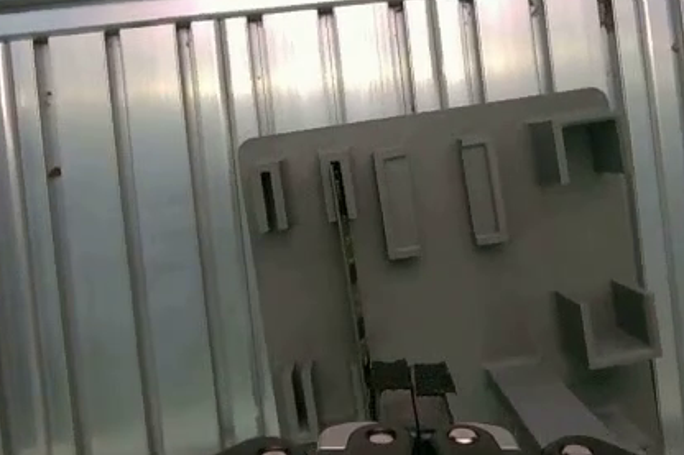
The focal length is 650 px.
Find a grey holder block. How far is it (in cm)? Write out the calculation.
Pixel: (609, 330)
Edges: (560, 335), (654, 316)
Apparent span = √((654 - 560)² + (335 - 316)²) = 96 px
Physical span ≈ 4.9 cm
Depth = focal length · physical span / apparent span = 650 · 4.9 / 96 = 33.2 cm
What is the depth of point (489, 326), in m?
0.356
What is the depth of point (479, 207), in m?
0.350
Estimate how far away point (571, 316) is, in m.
0.336
